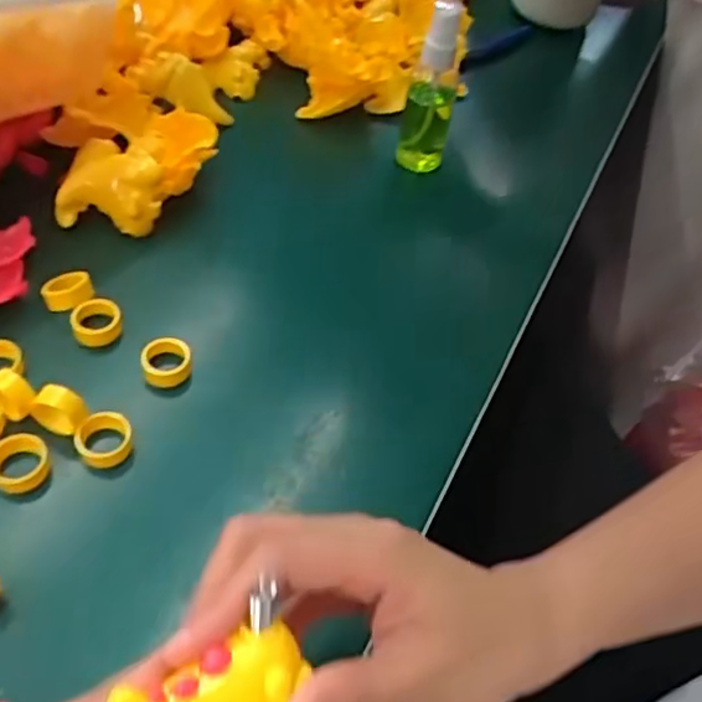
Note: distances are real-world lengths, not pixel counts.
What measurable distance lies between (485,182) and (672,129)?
0.645ft

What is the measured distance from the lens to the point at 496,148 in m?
0.75

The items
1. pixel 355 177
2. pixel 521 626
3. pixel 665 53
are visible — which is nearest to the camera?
pixel 521 626

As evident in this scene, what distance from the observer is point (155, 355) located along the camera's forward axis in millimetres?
410

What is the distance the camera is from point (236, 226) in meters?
0.65

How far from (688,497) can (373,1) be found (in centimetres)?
51.6

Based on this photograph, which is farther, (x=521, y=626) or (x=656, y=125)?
(x=656, y=125)

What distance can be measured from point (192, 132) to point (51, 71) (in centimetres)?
8.9

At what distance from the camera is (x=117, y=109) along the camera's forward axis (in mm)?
511

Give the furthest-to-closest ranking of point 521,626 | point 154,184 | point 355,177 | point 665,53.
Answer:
point 665,53 > point 355,177 > point 154,184 > point 521,626

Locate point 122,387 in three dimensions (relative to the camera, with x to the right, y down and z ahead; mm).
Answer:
(-224, 36, 737)

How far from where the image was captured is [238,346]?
0.77 meters

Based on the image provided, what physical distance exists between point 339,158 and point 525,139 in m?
0.25

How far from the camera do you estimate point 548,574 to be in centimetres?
29.4

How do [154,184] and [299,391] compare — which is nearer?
[154,184]

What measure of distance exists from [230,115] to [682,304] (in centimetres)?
56.9

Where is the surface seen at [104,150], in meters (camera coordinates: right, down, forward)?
(-0.156, -0.127, 0.472)

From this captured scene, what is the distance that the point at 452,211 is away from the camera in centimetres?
76.5

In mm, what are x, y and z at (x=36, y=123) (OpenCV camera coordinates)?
(-198, -144, 471)

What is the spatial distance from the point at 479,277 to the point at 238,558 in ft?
2.15

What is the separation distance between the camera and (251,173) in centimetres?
59.3

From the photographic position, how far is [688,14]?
2.245ft

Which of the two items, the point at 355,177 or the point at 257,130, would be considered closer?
the point at 257,130
